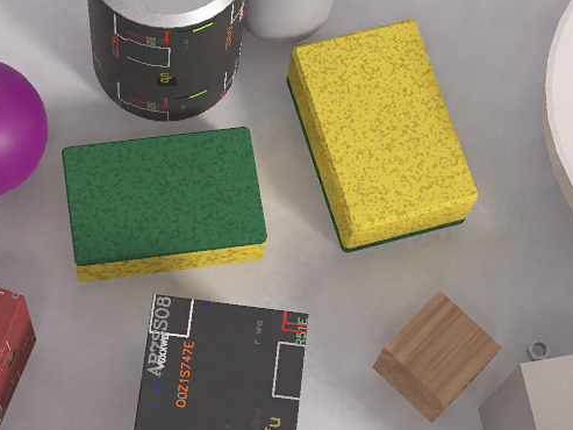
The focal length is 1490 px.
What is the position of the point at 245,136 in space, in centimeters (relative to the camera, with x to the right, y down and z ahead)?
(-1.9, -3.8, 71.0)

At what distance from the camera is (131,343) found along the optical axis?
0.702 metres

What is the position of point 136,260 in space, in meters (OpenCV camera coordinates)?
(-0.070, 0.021, 0.692)

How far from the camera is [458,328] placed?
26.71 inches

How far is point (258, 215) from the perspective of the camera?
69.7 centimetres

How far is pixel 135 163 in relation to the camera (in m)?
0.700

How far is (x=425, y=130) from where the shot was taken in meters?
0.714

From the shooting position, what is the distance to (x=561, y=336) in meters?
0.722

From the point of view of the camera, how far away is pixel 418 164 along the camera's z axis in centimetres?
70.8

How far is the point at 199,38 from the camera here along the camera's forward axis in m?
0.661

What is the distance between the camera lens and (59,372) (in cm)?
69.5

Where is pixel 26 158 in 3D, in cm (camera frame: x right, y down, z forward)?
(-12.0, -2.6, 68.3)

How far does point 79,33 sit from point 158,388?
221 mm
